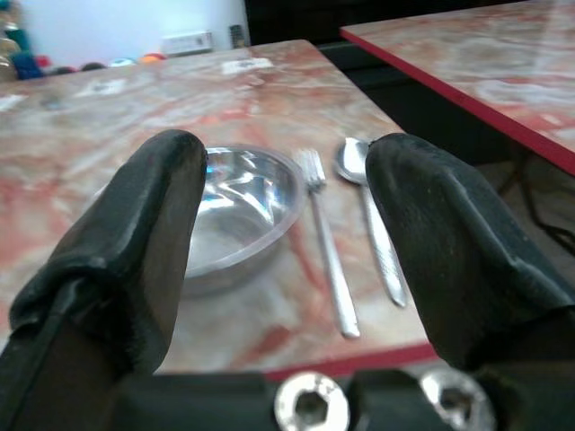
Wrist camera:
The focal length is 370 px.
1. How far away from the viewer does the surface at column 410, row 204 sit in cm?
~7.6 cm
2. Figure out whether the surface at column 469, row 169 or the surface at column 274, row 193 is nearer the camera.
the surface at column 469, row 169
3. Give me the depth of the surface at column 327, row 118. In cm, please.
~45.4 cm
